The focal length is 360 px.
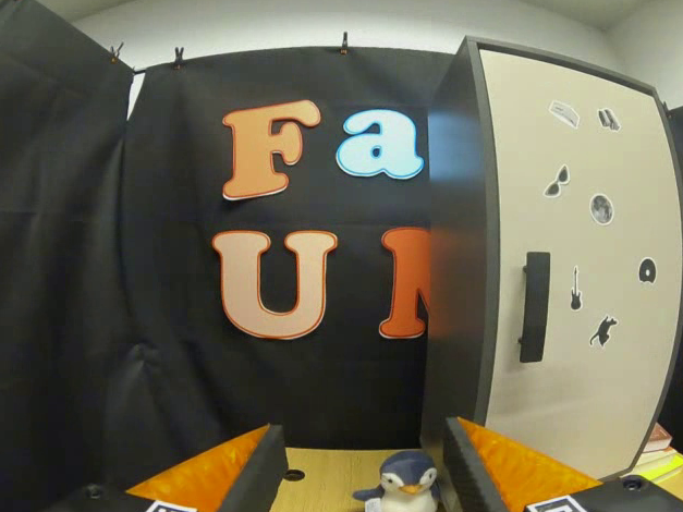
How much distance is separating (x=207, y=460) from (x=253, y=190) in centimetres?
85.9

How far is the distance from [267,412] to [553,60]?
1116mm

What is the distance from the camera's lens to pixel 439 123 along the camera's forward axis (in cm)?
63.4

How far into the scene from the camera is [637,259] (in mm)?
370

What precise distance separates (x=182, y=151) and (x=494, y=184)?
847 mm

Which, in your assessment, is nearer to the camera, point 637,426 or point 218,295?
point 637,426

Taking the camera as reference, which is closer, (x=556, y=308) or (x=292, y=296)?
(x=556, y=308)

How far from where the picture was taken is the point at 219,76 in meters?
0.914

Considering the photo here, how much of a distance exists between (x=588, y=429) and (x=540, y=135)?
497 mm

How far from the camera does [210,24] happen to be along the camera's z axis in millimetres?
933

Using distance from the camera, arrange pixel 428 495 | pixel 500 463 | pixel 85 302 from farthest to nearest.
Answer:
pixel 85 302 → pixel 428 495 → pixel 500 463

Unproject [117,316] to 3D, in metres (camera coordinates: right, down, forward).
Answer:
(-0.578, 0.166, 0.755)

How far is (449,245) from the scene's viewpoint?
22.73 inches

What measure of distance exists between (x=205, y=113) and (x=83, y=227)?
0.500 meters

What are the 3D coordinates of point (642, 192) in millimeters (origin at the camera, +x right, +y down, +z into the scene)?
(441, -116, 370)

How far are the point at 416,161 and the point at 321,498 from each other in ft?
3.221

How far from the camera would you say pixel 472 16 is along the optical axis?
0.946 meters

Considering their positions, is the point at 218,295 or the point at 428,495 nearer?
the point at 428,495

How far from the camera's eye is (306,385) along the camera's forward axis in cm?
87.1

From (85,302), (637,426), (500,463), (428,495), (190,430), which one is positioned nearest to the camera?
(500,463)

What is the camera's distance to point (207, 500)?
7.9 cm

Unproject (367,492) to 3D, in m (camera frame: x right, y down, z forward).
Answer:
(0.038, 0.494, 0.508)

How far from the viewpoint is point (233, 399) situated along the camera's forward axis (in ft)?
2.923
